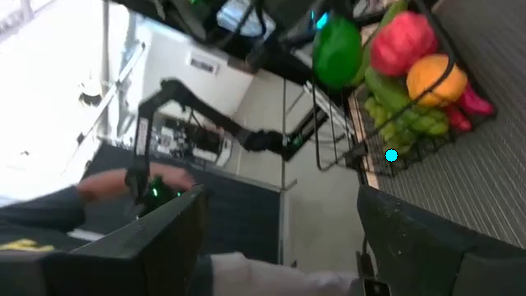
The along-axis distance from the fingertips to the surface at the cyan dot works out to 0.309 m.
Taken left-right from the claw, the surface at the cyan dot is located 0.203 m right.
